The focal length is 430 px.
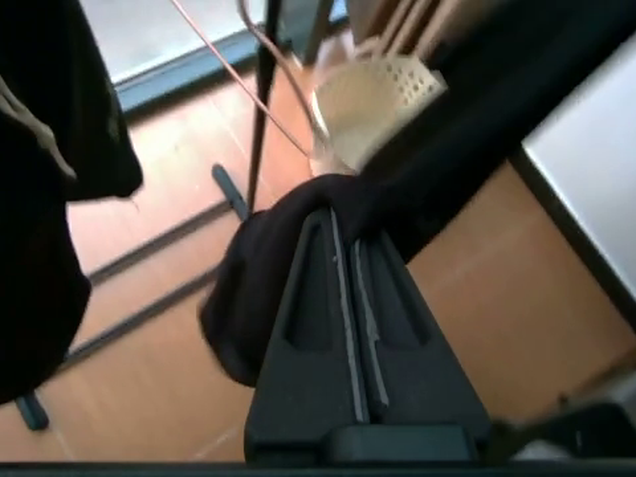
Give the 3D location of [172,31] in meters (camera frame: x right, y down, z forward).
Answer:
(-0.463, -0.664, 1.375)

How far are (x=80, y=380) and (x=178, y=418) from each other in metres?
0.291

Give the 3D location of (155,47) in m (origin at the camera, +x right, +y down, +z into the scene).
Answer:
(-0.531, -0.628, 1.408)

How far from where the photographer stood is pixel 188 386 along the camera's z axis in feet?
4.097

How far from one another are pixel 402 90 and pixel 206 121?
0.651m

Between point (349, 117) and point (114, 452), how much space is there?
47.53 inches

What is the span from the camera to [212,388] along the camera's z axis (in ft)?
4.128

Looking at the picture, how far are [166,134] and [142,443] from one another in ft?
3.082

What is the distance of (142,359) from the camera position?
1.243 meters

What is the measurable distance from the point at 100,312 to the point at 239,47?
0.991 meters

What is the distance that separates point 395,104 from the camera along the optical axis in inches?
54.74

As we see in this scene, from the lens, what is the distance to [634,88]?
1.133m

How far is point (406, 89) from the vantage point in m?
1.336

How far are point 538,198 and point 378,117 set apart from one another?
2.146ft

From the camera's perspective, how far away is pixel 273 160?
145.8 centimetres

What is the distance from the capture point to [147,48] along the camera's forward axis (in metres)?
1.395

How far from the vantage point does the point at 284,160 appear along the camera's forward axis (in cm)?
146.4

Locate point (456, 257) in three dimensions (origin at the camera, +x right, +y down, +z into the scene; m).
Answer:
(0.460, 0.063, 1.451)
